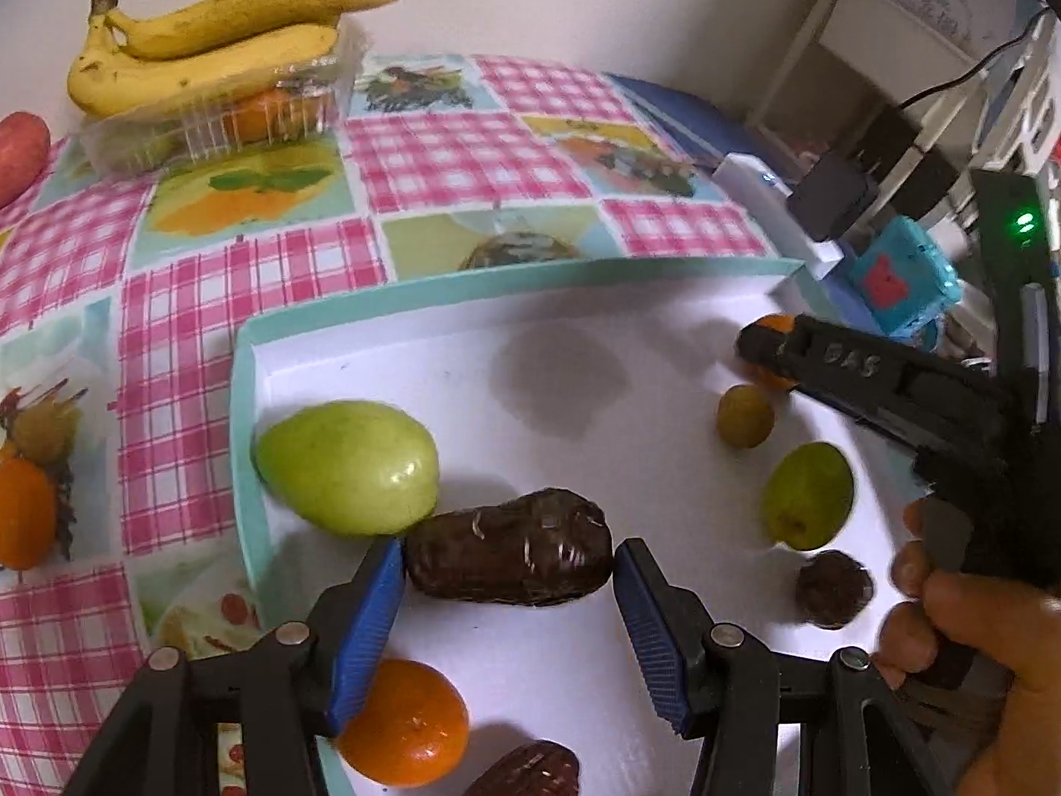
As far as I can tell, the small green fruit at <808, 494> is 15 cm from the camera.
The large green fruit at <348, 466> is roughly 4 cm across.
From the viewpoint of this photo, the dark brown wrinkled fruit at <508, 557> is 11 cm away.
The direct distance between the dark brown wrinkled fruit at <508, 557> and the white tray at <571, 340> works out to 11 cm.
